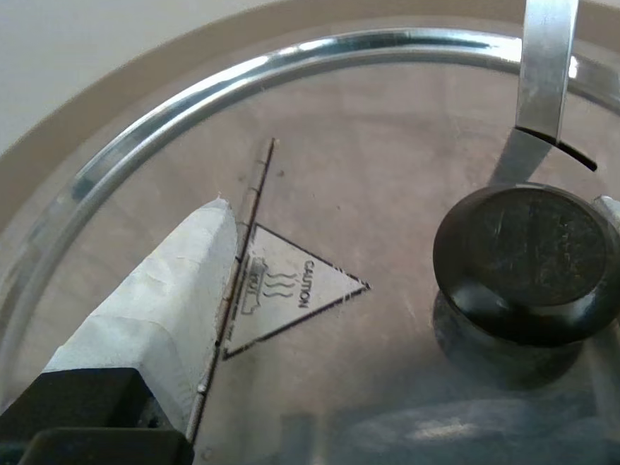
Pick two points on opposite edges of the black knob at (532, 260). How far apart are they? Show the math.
Real span ≈ 3.9 cm
Edges: (509, 340), (554, 188)
Span in the image = √((554 − 509)² + (340 − 188)²) = 159 px
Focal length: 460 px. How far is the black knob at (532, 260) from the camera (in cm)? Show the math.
Distance from the camera = focal length × real span / span in the image = 460 × 3.9 / 159 = 11.3 cm
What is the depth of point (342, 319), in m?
0.13
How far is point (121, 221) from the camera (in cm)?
15.3
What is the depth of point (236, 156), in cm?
16.6
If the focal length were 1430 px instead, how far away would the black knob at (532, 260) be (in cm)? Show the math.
Distance from the camera = focal length × real span / span in the image = 1430 × 3.9 / 159 = 35.1 cm
